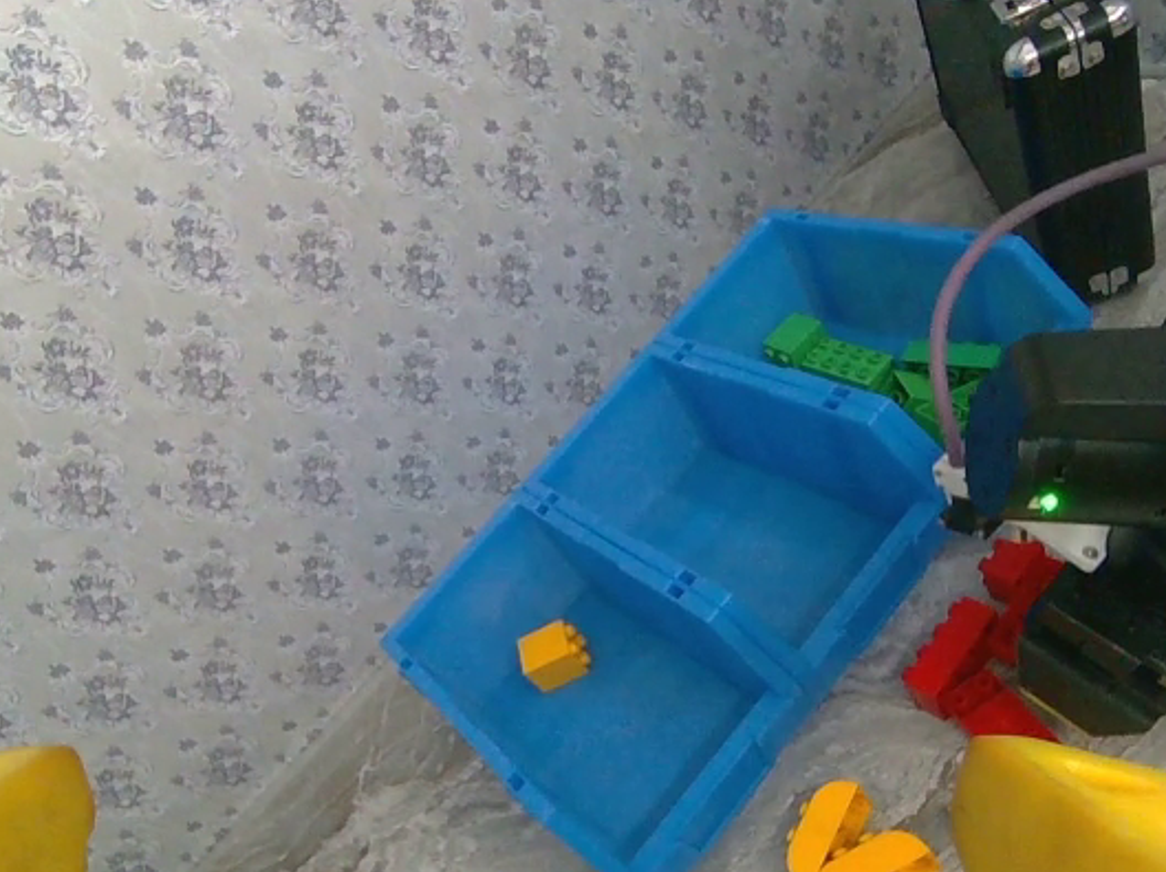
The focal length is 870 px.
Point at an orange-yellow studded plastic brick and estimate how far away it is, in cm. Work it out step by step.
Position in the image: (838, 811)
Opposite edges: (788, 866), (860, 791)
Size in the image = √((860 − 788)² + (866 − 791)²) = 104 px
Real size ≈ 5.6 cm
Distance from the camera = focal length × real size ÷ size in the image = 870 × 5.6 ÷ 104 = 46.8 cm
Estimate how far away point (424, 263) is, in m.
0.682
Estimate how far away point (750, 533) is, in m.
0.641
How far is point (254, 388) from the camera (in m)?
0.645
